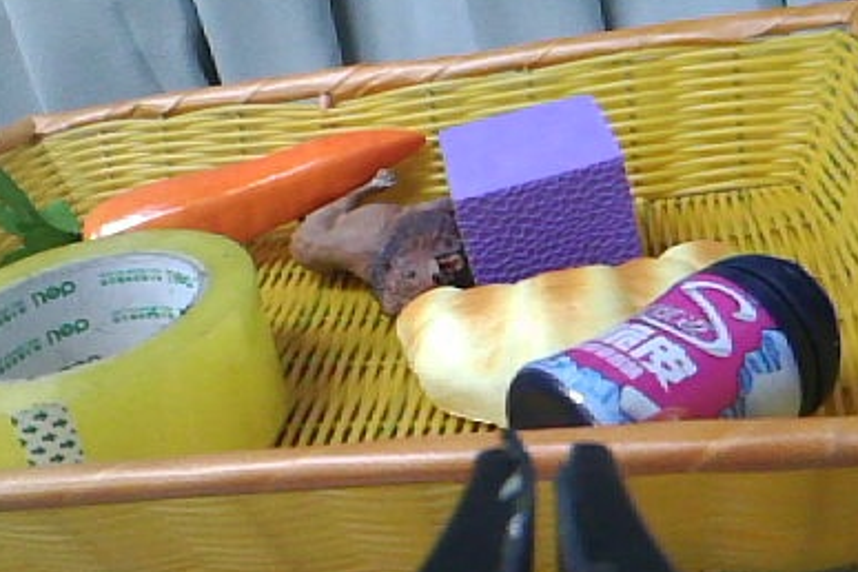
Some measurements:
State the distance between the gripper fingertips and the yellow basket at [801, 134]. 13.7 inches
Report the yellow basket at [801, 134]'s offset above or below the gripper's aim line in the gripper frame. 1.9 inches down
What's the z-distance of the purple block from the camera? 14.1 inches
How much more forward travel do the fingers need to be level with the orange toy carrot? 12.7 inches
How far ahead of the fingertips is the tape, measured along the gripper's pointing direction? 9.7 inches
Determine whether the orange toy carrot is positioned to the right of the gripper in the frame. nope
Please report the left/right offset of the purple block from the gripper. 0.2 inches to the right
